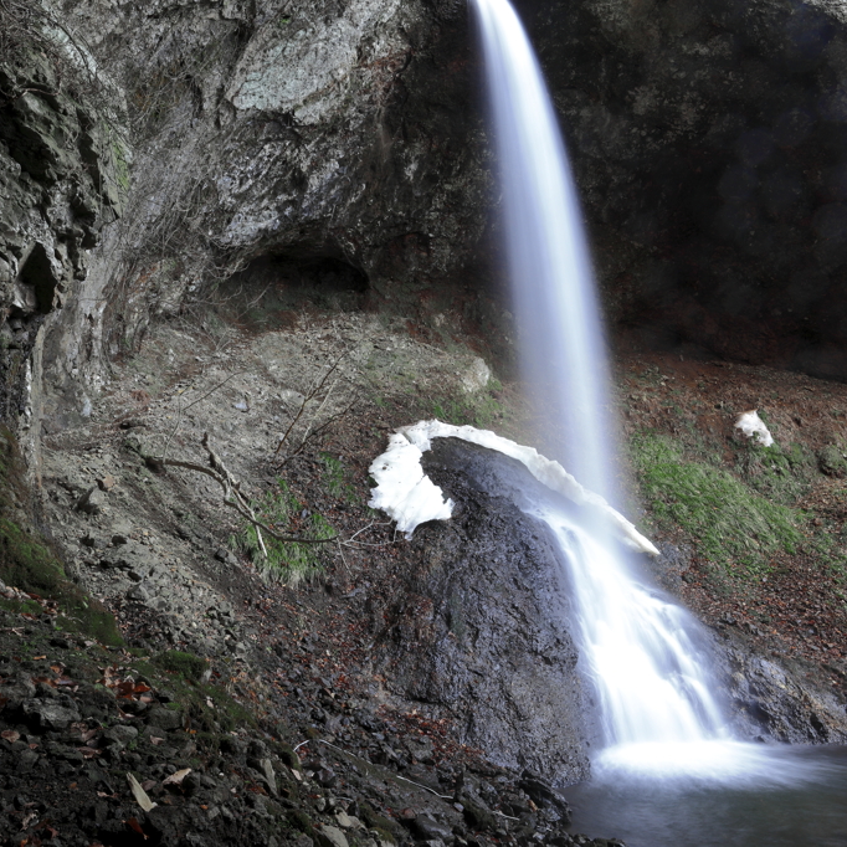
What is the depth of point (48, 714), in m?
2.477
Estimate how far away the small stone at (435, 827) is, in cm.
398.6
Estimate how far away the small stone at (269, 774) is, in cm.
290.9
